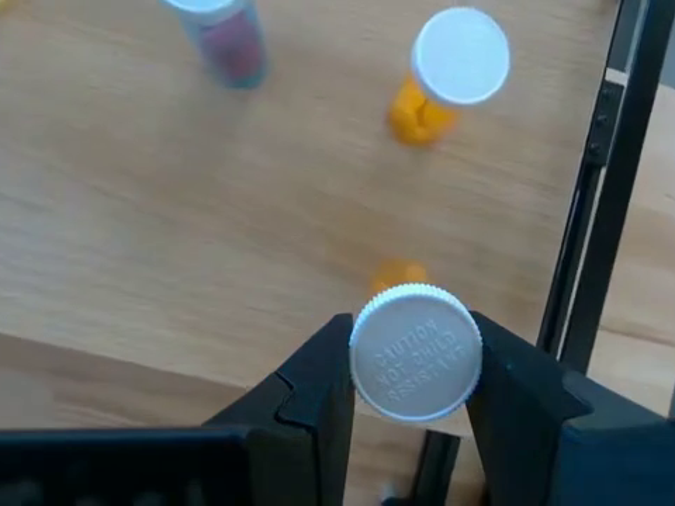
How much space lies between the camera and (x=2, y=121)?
17.5 centimetres

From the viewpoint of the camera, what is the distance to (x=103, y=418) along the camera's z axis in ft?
1.062

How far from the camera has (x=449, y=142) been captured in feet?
0.593

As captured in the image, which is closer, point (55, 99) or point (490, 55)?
point (490, 55)

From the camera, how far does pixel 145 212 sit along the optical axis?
178mm

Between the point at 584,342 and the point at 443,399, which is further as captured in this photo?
the point at 584,342

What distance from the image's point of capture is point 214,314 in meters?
0.179

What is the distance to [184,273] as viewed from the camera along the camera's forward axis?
0.179m

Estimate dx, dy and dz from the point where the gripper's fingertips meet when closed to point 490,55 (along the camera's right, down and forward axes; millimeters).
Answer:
(23, -72, 11)

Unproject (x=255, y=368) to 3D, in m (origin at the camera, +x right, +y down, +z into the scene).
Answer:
(-0.032, 0.046, 0.181)

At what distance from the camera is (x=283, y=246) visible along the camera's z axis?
7.08 inches

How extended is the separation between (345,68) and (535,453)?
0.156m

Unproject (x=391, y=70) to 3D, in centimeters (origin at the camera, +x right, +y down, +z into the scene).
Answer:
(2.2, -7.3, 18.0)

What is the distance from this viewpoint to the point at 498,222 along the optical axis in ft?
0.598

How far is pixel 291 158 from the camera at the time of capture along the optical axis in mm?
179

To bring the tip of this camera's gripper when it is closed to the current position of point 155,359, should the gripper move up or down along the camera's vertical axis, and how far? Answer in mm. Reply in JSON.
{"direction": "down", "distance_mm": 22}

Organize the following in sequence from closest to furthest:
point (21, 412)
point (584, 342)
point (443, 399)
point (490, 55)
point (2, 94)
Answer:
point (443, 399) < point (490, 55) < point (584, 342) < point (2, 94) < point (21, 412)

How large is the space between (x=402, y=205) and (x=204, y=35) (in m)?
0.091

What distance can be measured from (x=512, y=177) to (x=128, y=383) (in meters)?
0.287

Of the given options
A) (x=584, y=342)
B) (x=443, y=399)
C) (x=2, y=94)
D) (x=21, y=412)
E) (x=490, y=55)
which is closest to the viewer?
(x=443, y=399)

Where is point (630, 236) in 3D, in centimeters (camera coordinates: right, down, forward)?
(22.8, -1.3, 33.8)

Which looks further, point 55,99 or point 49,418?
point 49,418

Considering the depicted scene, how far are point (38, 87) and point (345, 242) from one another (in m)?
0.128

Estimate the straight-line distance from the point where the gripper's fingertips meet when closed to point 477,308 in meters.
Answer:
0.086

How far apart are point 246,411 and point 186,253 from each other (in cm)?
12.6

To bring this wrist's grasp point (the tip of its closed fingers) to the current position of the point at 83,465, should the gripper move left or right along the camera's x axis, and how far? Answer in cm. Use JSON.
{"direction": "left", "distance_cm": 3.8}

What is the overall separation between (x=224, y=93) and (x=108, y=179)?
5.4cm
